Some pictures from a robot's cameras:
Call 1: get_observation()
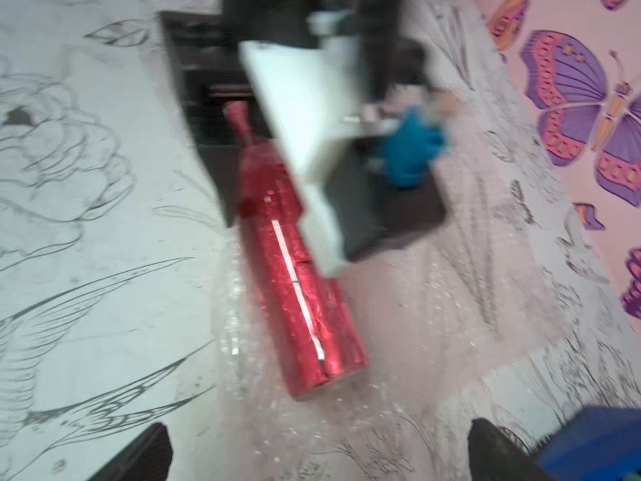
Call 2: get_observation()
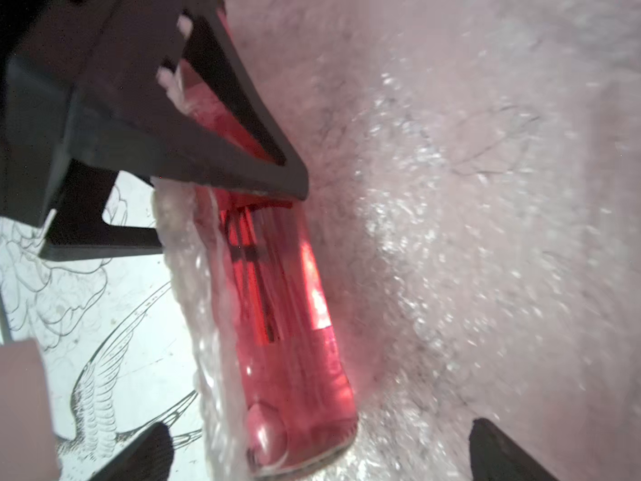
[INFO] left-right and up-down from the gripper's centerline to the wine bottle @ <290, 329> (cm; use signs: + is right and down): -1.2, -1.7
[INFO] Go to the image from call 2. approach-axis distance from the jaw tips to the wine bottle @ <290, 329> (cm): 3.0
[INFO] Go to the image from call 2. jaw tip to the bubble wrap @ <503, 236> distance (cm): 11.1
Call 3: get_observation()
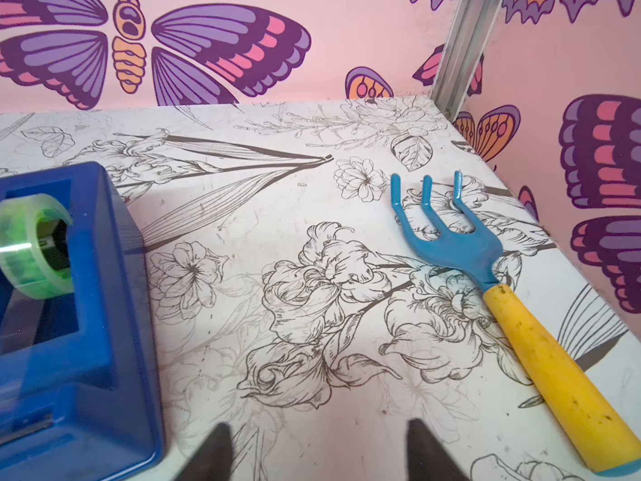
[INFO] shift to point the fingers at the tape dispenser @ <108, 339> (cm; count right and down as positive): -9.3, -0.2
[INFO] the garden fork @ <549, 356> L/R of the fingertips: right
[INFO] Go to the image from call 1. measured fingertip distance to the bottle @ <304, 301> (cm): 8.9
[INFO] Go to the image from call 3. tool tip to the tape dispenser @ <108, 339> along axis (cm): 4.3
